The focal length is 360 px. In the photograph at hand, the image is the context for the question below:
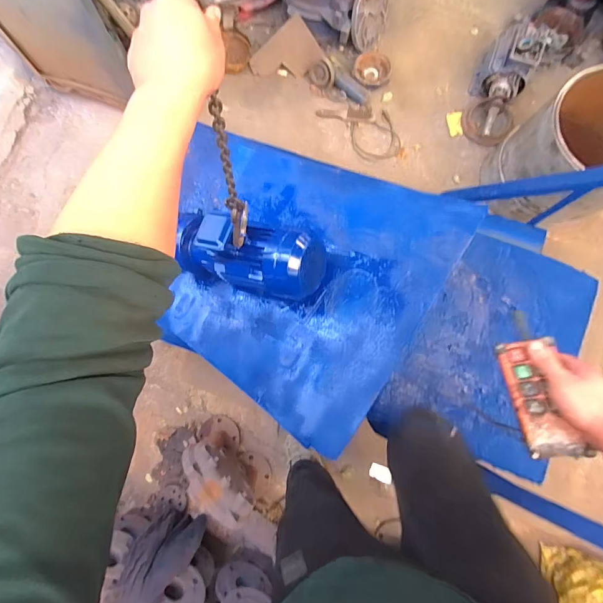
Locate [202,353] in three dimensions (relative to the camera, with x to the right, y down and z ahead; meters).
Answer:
(-0.311, 0.158, 1.101)

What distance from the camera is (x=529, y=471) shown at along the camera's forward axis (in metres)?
1.205

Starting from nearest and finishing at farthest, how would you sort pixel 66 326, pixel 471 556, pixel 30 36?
pixel 66 326
pixel 471 556
pixel 30 36

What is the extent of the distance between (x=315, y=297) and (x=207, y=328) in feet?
1.202

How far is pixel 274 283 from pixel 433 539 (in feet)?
1.934

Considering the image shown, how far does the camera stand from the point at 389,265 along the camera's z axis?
958 millimetres

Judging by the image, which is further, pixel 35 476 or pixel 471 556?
pixel 471 556

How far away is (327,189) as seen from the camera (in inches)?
45.14

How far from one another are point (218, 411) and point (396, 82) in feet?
5.158

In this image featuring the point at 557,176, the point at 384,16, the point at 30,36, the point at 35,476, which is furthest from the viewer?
the point at 384,16

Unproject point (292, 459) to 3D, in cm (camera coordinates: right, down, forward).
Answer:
(-4.0, 54.3, 130.2)

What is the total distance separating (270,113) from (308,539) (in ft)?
5.107

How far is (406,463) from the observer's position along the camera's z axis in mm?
717

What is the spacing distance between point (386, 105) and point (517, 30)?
0.498 meters

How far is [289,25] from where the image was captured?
145.2cm

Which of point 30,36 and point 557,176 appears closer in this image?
point 557,176

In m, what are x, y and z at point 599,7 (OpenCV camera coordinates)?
(1.162, -1.167, 1.506)

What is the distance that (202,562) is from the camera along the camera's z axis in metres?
1.133

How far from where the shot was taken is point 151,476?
1337 mm

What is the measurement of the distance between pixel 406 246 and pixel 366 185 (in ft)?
0.852

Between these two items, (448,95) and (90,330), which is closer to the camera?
(90,330)

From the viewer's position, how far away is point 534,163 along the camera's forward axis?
1.265 metres

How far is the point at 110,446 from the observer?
0.225 meters
